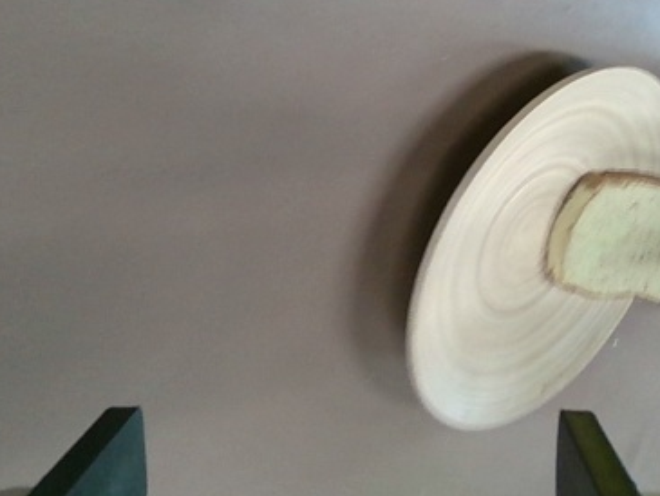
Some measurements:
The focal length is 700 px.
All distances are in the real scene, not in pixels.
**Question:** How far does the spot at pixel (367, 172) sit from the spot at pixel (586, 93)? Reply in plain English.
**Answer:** The spot at pixel (586, 93) and the spot at pixel (367, 172) sit about 165 millimetres from each other.

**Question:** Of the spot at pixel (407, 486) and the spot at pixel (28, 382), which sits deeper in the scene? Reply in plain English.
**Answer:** Seen from the camera, of the spot at pixel (407, 486) and the spot at pixel (28, 382) the further one is the spot at pixel (407, 486).

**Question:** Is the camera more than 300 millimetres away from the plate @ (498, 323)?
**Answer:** yes

